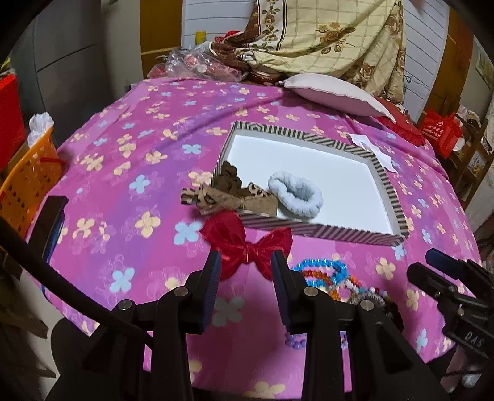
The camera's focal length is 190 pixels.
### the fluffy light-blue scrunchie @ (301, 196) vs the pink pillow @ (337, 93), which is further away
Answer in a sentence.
Measured from the camera, the farther of the fluffy light-blue scrunchie @ (301, 196) and the pink pillow @ (337, 93) is the pink pillow.

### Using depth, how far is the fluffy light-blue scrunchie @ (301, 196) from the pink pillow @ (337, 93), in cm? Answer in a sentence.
distance from the fluffy light-blue scrunchie @ (301, 196) to the pink pillow @ (337, 93) is roughly 44.7 centimeters

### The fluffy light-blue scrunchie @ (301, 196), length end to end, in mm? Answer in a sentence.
The longest measurement of the fluffy light-blue scrunchie @ (301, 196) is around 82 millimeters.

